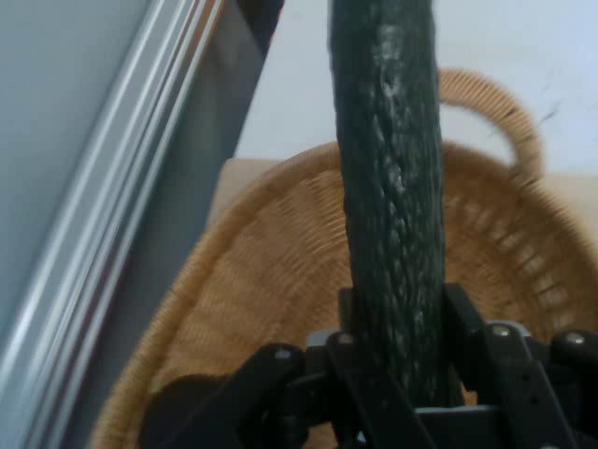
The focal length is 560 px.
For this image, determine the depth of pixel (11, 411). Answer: I'd say 50.8 cm.
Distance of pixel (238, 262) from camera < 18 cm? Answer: Nope.
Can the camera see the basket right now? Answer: Yep.
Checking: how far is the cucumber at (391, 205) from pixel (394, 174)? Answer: Estimated: 0.8 cm.
